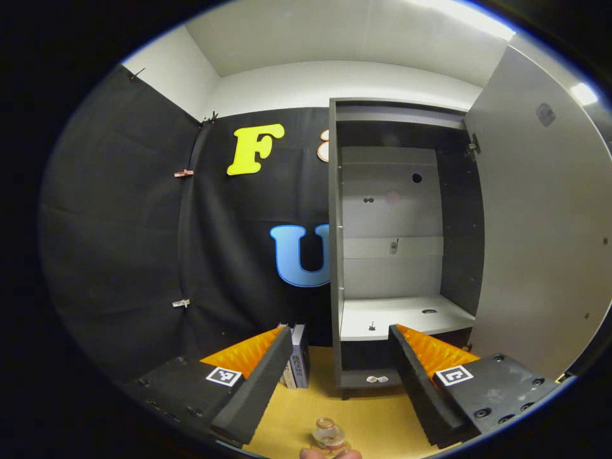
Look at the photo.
Input: Depth comparison between the small box at [297, 357] and the cabinet at [336, 255]: which is farther?
Output: The small box
Input: From where this photo was taken, how far away is pixel [228, 336]?
Output: About 91.6 cm
Input: For this image, determine the depth of pixel [447, 238].
Output: About 55.6 cm
Input: Could you estimate how far pixel [423, 290] is from the camera?
Output: About 60.6 cm
Input: closer to camera: pixel [313, 309] or pixel [484, 163]?
Output: Pixel [484, 163]
